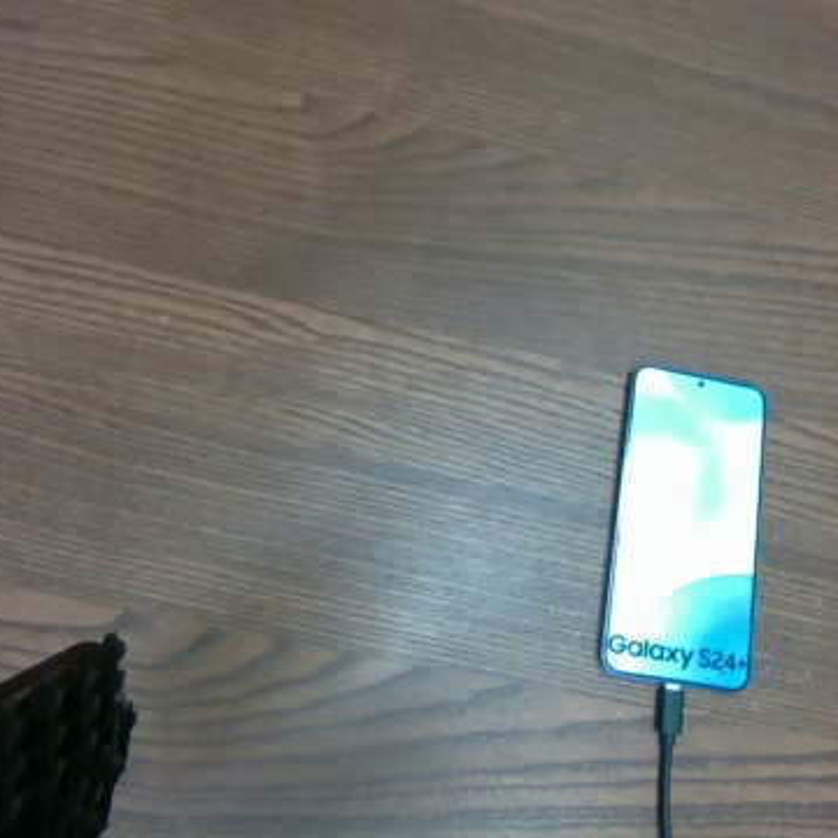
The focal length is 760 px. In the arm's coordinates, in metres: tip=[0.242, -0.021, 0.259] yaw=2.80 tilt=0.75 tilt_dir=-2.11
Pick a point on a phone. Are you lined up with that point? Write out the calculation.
Phone: at (685, 538)
Going straight down, the gripper lands at: (380, 646)
Gap right in the image ≈ 0.149 m
Gap up in the image ≈ 0.053 m
Image right, in the arm's axes = (cos(yaw), sin(yaw)) = (cos(2.80), sin(2.80)) = (-0.942, 0.335)
Image up, in the arm's axes = (-sin(yaw), cos(yaw)) = (-0.335, -0.942)
Move = gap right · image right + gap up · image up = 0.149 · (-0.942, 0.335) + 0.053 · (-0.335, -0.942) = (-0.158, 0.000) m
New position = tip + move = (0.242, -0.021) + (-0.158, 0.000) = (0.084, -0.021) m
Length of the move = √((-0.158)² + 0.000²) = 0.158 m
Lined up (within 0.02 m)? 0.158 ≥ 0.02, so no
